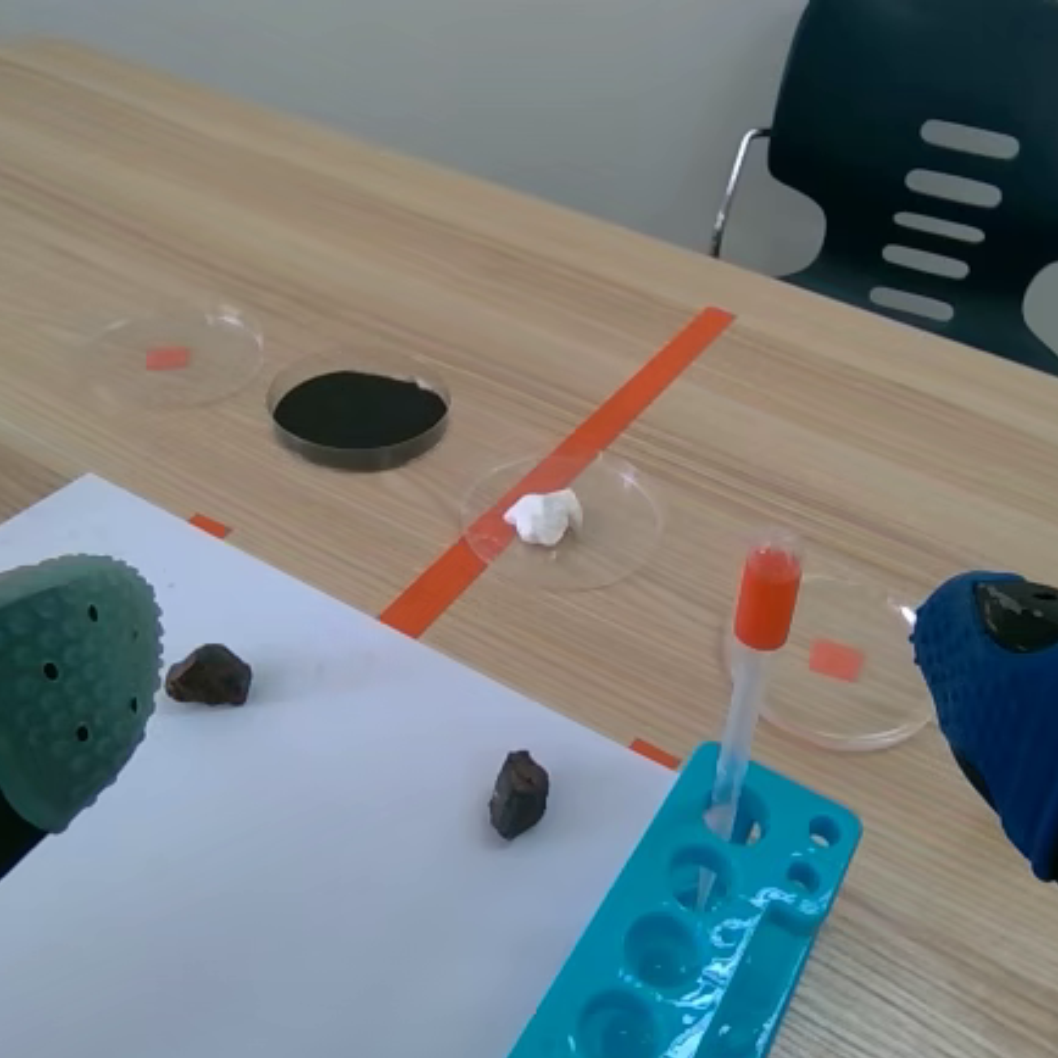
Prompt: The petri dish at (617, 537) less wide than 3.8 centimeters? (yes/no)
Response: no

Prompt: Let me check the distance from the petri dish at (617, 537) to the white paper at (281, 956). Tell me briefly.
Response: Around 22.5 centimeters, point to point.

